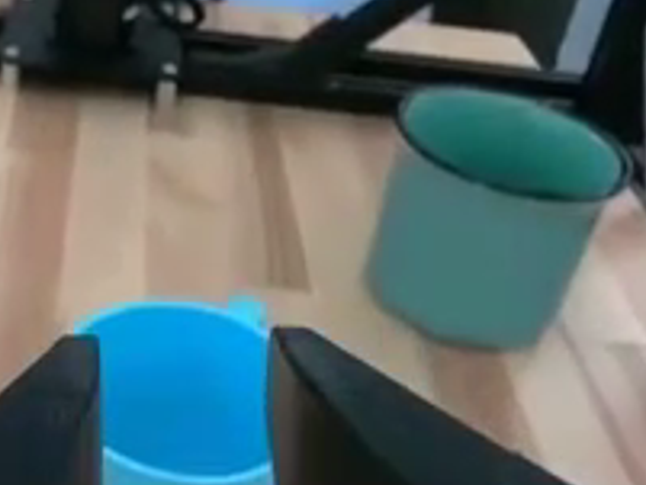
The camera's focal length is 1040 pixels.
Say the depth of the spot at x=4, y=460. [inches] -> 2.8 in
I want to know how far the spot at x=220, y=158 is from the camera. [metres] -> 0.657 m
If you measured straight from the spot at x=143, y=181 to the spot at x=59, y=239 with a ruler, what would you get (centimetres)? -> 8.5 cm
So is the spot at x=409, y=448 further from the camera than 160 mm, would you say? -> no
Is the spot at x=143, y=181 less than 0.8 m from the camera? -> yes
